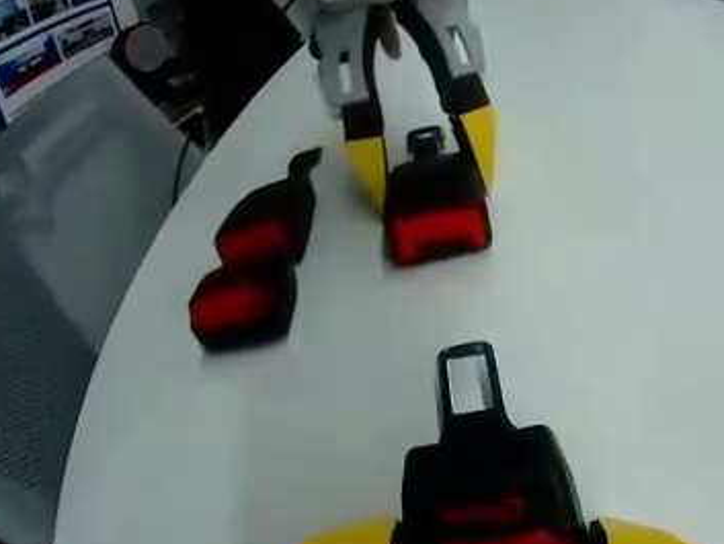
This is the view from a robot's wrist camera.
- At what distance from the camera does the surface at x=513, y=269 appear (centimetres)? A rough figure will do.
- around 19 centimetres
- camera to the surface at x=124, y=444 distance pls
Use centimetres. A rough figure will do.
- around 20 centimetres
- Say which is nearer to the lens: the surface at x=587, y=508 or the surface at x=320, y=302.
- the surface at x=587, y=508
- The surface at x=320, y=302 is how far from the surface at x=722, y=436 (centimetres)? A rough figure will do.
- around 19 centimetres
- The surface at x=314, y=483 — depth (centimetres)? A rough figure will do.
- around 15 centimetres
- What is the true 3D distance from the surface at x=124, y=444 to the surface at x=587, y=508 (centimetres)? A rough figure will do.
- around 22 centimetres
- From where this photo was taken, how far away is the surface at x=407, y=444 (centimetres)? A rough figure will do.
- around 15 centimetres
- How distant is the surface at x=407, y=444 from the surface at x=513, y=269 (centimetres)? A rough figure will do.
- around 10 centimetres
